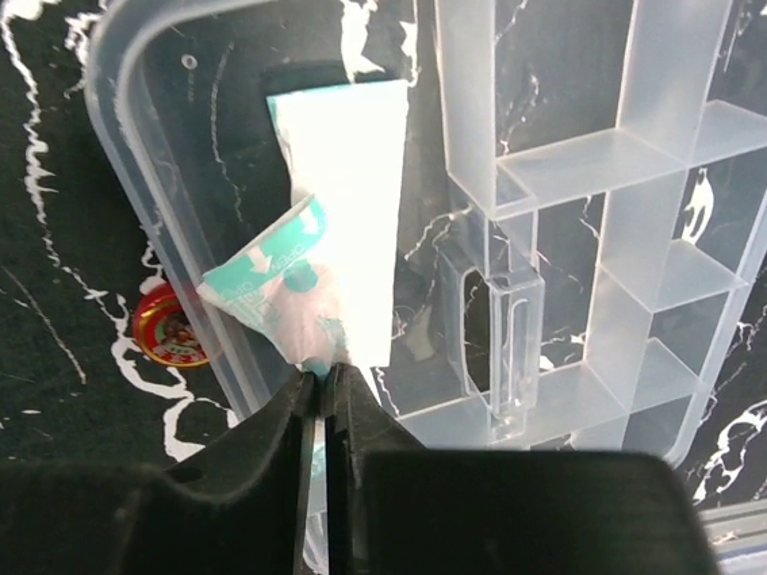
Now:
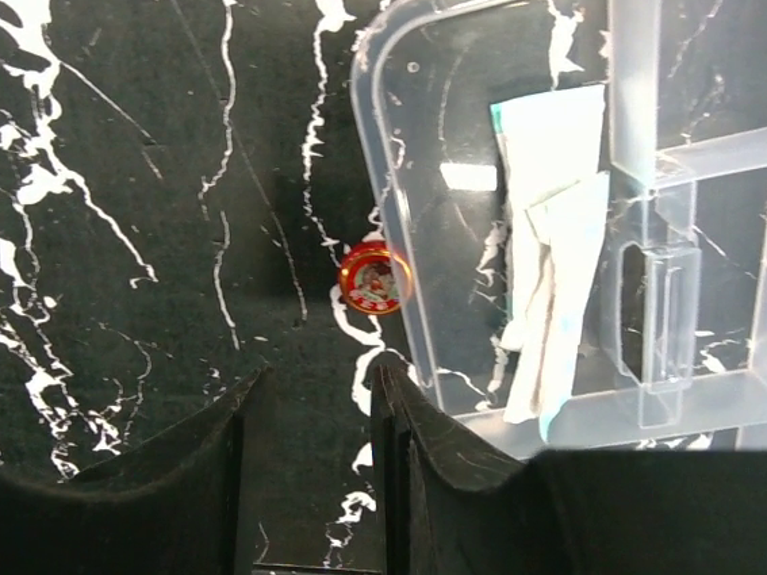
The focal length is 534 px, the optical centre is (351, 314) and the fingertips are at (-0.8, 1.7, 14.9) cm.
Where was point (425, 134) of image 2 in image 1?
[197, 155]
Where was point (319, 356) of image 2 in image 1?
[114, 418]
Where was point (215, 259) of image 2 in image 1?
out of view
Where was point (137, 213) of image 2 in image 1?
out of view
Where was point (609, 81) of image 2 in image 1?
[421, 80]
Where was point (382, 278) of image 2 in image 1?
[188, 327]
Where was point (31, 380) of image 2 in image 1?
out of view
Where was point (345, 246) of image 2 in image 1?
[118, 297]
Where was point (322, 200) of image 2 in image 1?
[72, 246]
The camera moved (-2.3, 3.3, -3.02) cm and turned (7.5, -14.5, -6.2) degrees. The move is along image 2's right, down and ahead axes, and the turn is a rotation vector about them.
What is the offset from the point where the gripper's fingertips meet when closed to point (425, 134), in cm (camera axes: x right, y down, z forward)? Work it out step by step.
Match in image 1: (197, 155)
Lens distortion: small
Corrected for the turn = (197, 155) rotated by (-7.5, 14.5, 6.2) degrees = (352, 225)
Shift in y = 225 - 134 = 91 px
Pixels from centre = 225 - 314 = -89 px
Depth = (focal length * move down - pixels from centre * move ahead) / shift = (534 * 3.3 - (-89) * (-3.02)) / 91 = (1762.2 - 268.78) / 91 = 1493.42 / 91 = 16.4 cm
Right of the camera = (x - centre x) * depth / focal length = (425 - 351) * 16.4 / 534 = 2.3 cm
Down from the camera = (y - centre y) * depth / focal length = (134 - 314) * 16.4 / 534 = -5.5 cm
From the fingertips = (right, down, depth) - fingertips = (2.3, -5.5, 16.4) - (-0.8, 1.7, 14.9) = (3.1, -7.2, 1.5) cm
Between the fingers? no
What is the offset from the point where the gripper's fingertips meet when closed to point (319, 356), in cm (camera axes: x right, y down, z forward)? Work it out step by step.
Match in image 1: (114, 418)
Lens distortion: small
Corrected for the turn = (114, 418) rotated by (-7.5, 14.5, 6.2) degrees = (245, 464)
Shift in y = 464 - 356 = 108 px
Pixels from centre = 464 - 314 = 150 px
Depth = (focal length * move down - pixels from centre * move ahead) / shift = (534 * 3.3 - 150 * (-3.02)) / 108 = (1762.2 - (-453)) / 108 = 2215.2 / 108 = 20.5 cm
Right of the camera = (x - centre x) * depth / focal length = (319 - 351) * 20.5 / 534 = -1.2 cm
Down from the camera = (y - centre y) * depth / focal length = (356 - 314) * 20.5 / 534 = 1.6 cm
From the fingertips = (right, down, depth) - fingertips = (-1.2, 1.6, 20.5) - (-0.8, 1.7, 14.9) = (-0.4, -0.1, 5.6) cm
Between the fingers? no
